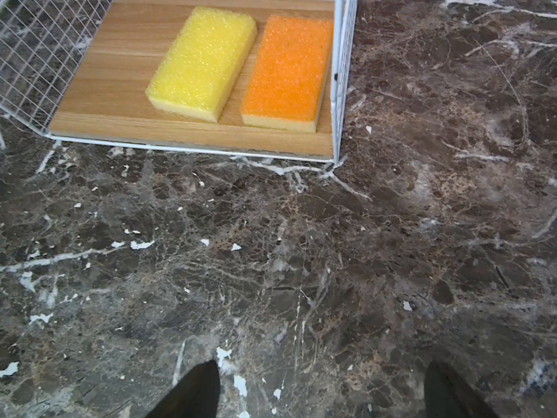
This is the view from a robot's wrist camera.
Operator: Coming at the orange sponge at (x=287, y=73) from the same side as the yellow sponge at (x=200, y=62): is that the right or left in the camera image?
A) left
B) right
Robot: A) left
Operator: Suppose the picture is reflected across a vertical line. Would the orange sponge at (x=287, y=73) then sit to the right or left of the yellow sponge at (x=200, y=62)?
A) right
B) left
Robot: B) left
